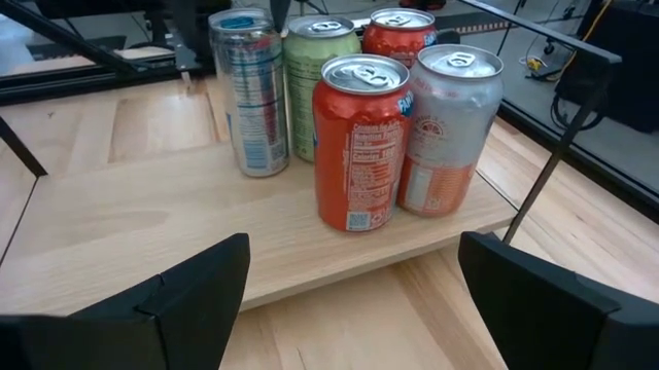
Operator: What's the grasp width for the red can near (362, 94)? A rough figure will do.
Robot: 6 centimetres
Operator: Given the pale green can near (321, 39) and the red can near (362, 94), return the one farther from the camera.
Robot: the pale green can
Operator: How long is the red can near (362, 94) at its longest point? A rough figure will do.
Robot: 13 centimetres
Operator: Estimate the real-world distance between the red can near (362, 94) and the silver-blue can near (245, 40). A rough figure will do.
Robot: 10 centimetres
